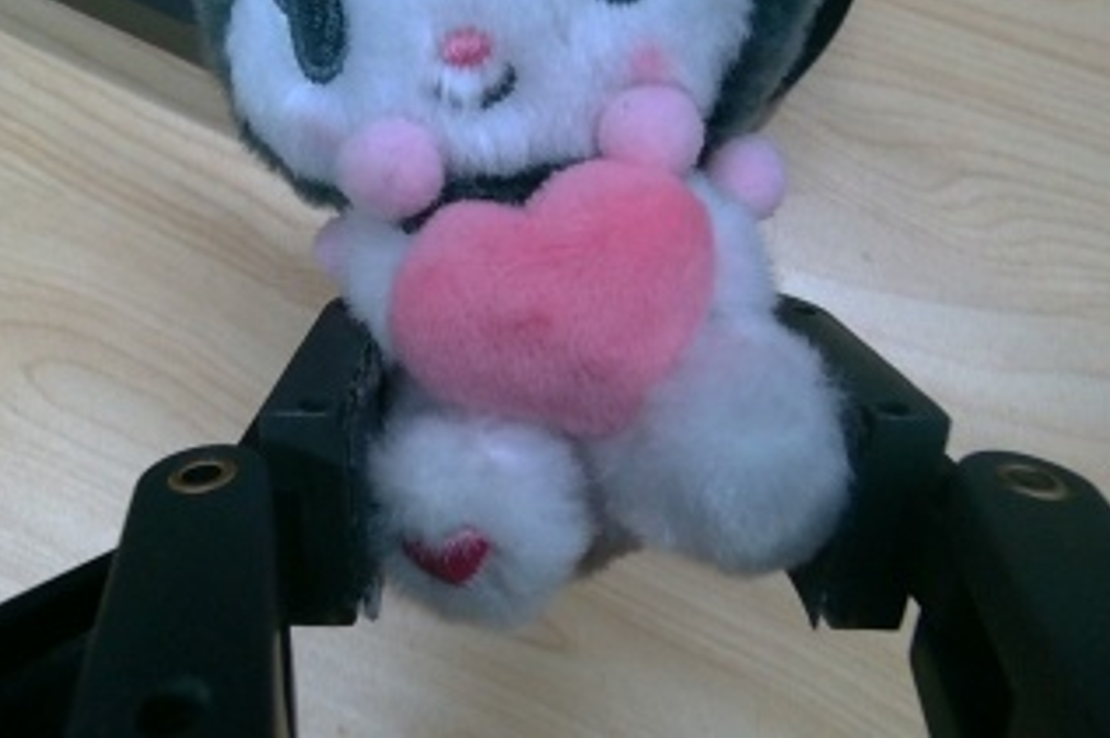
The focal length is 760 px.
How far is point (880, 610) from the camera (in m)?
0.078
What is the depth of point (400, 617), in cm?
18.2
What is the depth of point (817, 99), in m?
0.214
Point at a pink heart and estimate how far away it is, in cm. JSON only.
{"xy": [555, 292], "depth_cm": 6.9}
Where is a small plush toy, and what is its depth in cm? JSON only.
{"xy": [505, 64], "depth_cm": 7.4}
